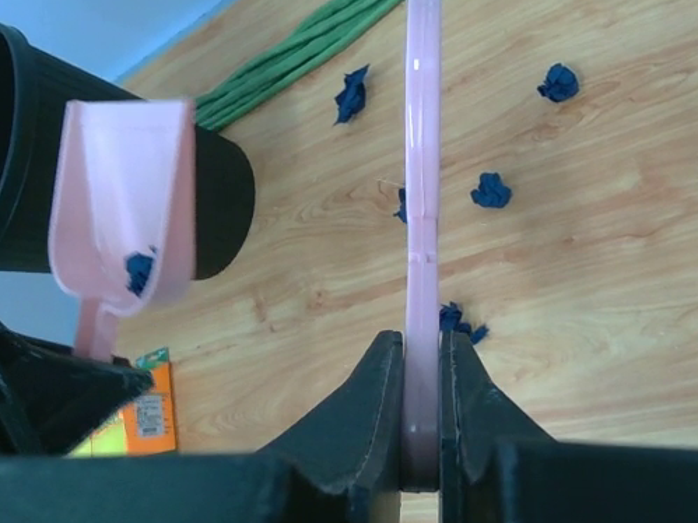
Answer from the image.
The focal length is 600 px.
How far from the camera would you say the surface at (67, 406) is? 358 mm.
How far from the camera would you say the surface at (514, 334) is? 497 mm.
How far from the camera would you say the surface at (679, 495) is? 30 mm.
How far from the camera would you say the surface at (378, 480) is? 70 mm.
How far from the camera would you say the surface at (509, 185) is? 520 mm.
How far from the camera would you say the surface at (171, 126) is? 358 mm.
